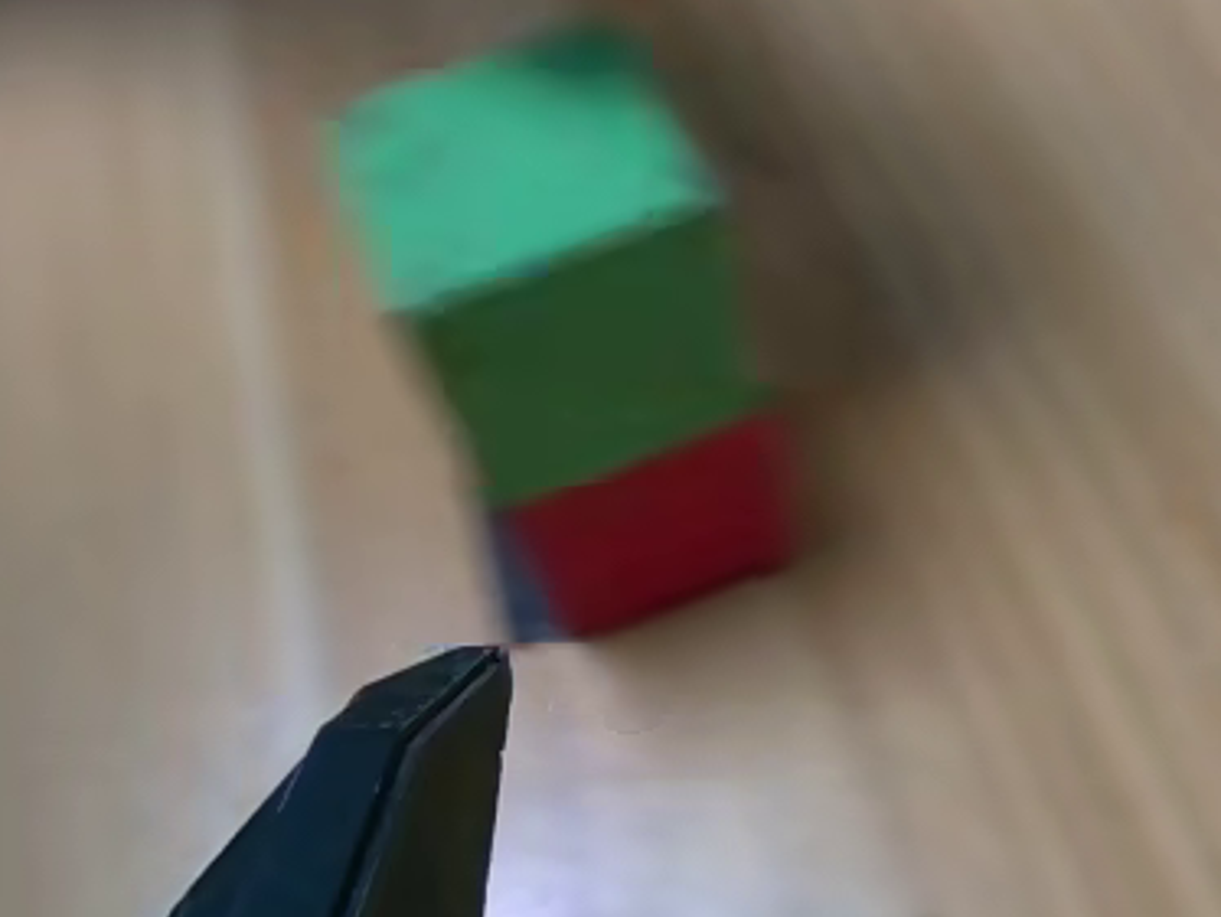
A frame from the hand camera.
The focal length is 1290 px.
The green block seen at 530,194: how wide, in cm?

3.9 cm

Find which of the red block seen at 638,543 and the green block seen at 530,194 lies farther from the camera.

The red block

